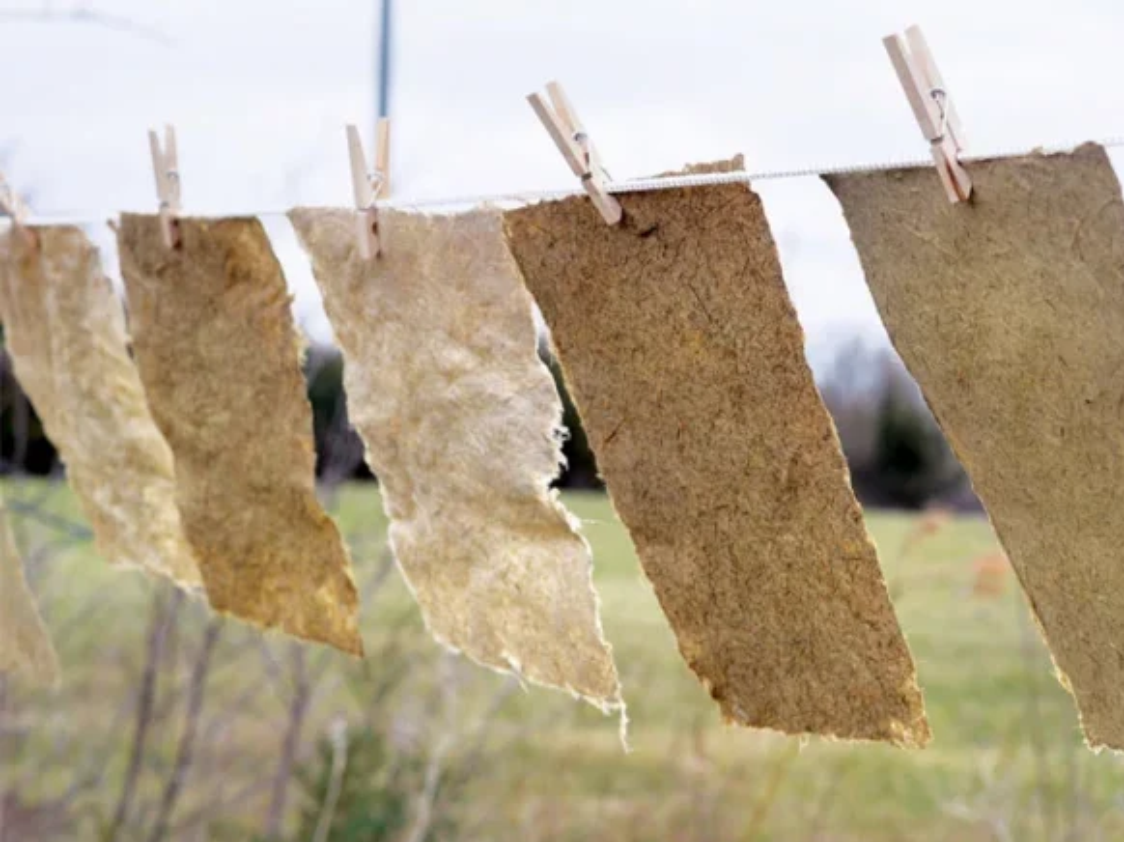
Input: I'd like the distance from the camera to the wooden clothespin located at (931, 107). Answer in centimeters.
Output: About 104 cm.
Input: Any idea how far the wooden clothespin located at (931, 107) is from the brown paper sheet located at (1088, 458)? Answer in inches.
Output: Close to 6 in.
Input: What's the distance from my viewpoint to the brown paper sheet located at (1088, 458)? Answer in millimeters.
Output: 1044 mm from the camera.
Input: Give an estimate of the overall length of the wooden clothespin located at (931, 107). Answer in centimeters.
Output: Somewhere around 7 cm.
